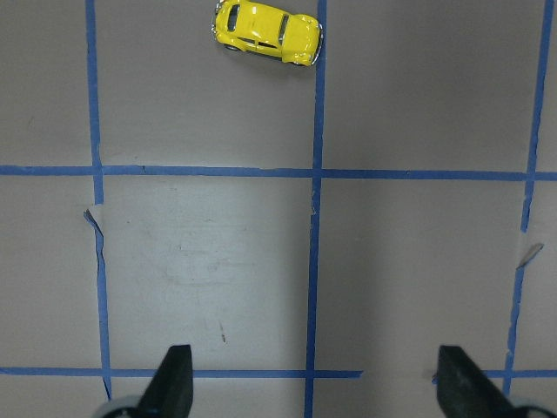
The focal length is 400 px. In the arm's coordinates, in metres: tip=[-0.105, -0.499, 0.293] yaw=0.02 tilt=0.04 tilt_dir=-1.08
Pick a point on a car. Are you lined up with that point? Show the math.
Car: pixel (248, 26)
Spot straight below the gripper: (287, 225)
Offset right in the picture ≈ -0.038 m
Offset up in the picture ≈ 0.206 m
Picture right, in the arm's axes = (cos(yaw), sin(yaw)) = (cos(0.02), sin(0.02)) = (1.000, 0.020)
Picture up, in the arm's axes = (-sin(yaw), cos(yaw)) = (-0.020, 1.000)
Move = offset right × picture right + offset up × picture up = -0.038 × (1.000, 0.020) + 0.206 × (-0.020, 1.000) = (-0.042, 0.205) m
New position = tip + move = (-0.105, -0.499) + (-0.042, 0.205) = (-0.147, -0.294) m
Length of the move = √((-0.042)² + 0.205²) = 0.209 m
Lined up (within 0.02 m)? 0.209 ≥ 0.02, so no
